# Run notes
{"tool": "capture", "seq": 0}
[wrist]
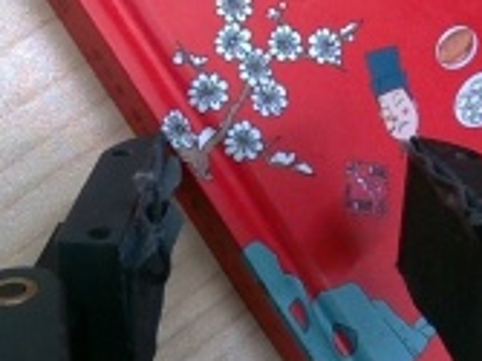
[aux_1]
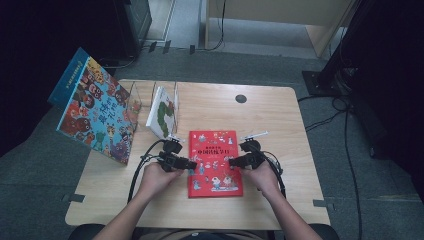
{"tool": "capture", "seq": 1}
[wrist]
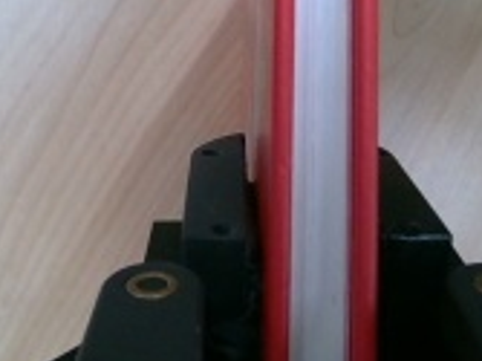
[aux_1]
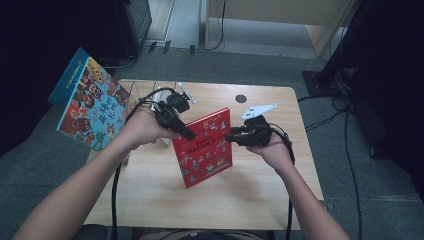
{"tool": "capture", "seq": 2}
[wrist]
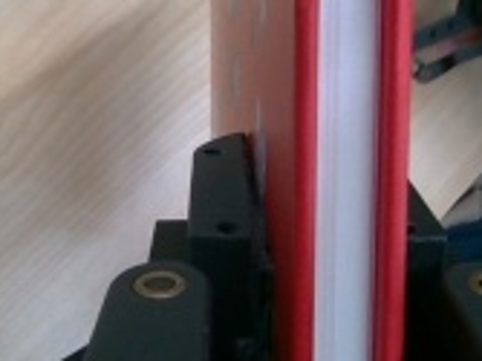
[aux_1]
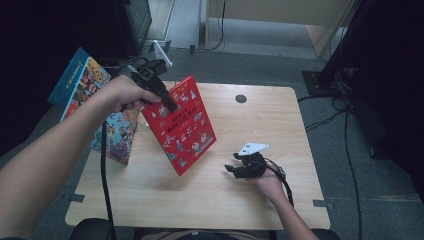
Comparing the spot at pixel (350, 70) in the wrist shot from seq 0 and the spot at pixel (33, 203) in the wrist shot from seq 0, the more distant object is the spot at pixel (350, 70) in the wrist shot from seq 0.
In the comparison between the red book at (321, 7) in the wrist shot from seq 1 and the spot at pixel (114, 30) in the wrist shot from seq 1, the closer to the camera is the red book at (321, 7) in the wrist shot from seq 1.
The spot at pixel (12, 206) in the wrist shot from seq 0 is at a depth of 4.0 inches.
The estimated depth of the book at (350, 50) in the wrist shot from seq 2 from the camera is 2.7 inches.
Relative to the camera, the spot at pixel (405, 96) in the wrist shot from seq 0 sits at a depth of 5.0 inches.
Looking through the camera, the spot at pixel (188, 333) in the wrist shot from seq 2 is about 2.7 inches away.
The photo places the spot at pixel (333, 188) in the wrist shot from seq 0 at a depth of 4.6 inches.
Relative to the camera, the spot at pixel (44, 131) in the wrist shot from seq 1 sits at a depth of 11.1 inches.
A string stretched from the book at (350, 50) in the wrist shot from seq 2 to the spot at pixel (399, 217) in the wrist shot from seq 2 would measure 0.8 inches.
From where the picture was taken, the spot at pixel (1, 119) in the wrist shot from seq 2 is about 12.2 inches away.
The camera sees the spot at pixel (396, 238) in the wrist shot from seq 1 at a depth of 3.2 inches.
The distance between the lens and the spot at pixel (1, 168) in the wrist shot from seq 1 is 10.8 inches.
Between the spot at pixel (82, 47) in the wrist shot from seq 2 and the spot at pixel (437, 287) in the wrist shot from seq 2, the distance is 11.1 inches.
